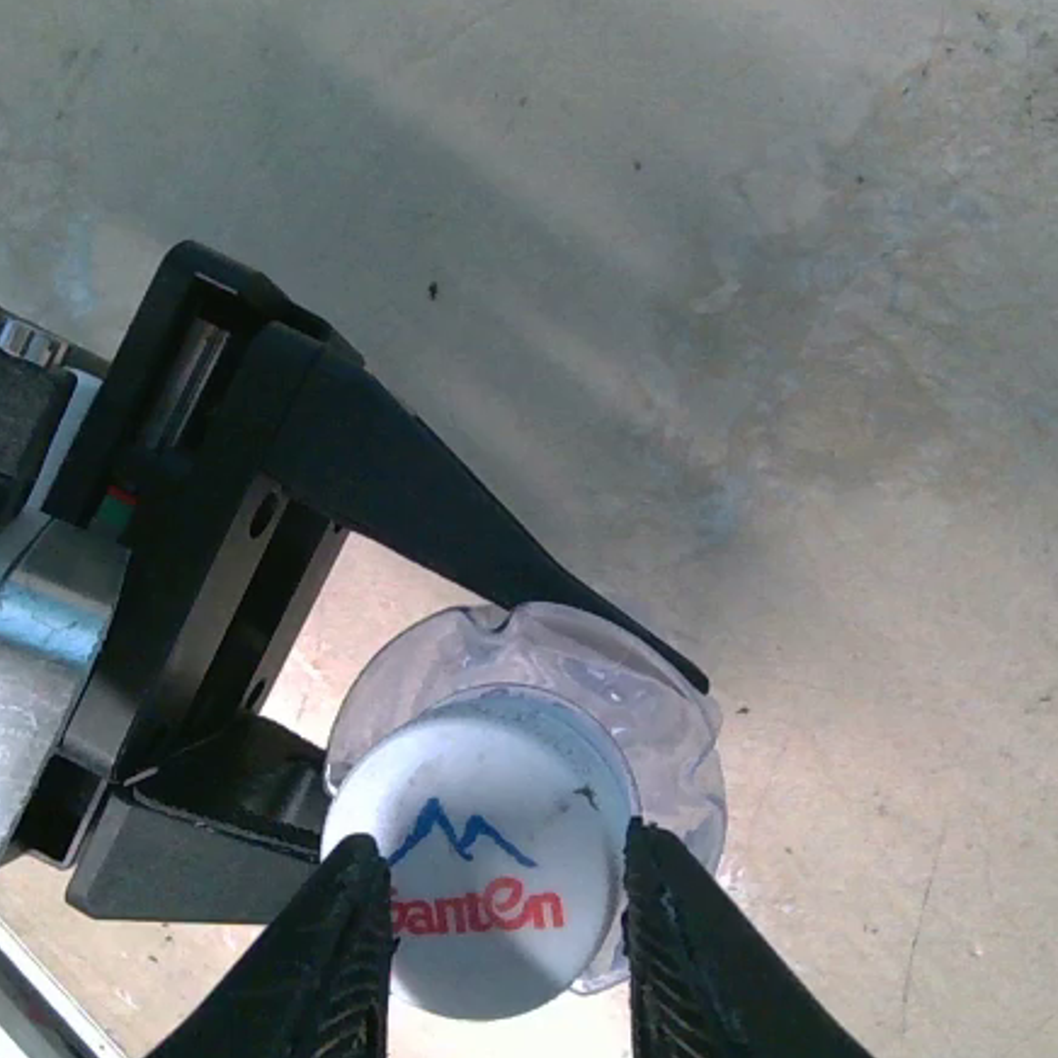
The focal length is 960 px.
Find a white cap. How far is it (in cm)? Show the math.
Position in the image: (491, 804)
Endpoints: (427, 715), (564, 985)
Size in the image = √((564 - 427)² + (985 - 715)²) = 303 px
True size ≈ 3.1 cm
Depth = focal length · true size / size in the image = 960 · 3.1 / 303 = 9.8 cm
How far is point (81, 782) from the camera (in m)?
0.15
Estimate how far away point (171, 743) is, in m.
0.15
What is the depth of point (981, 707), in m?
0.26
